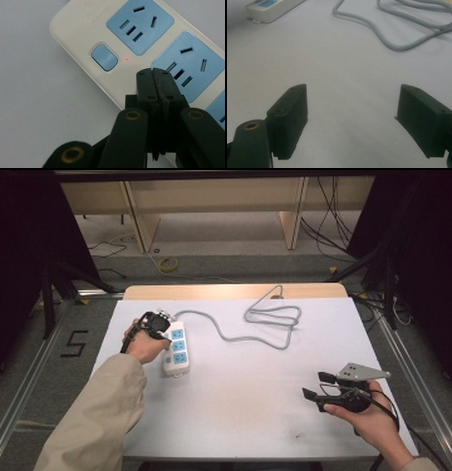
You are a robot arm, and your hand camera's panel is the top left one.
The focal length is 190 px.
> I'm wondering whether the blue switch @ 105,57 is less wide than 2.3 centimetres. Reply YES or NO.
YES
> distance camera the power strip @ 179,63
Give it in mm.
I'd say 119 millimetres.
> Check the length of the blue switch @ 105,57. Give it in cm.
Estimated 1.8 centimetres.
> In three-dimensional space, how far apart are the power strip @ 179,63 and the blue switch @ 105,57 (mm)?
It's about 47 millimetres.
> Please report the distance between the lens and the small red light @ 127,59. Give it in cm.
The depth is 12.4 centimetres.
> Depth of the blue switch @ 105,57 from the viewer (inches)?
It's 5.0 inches away.
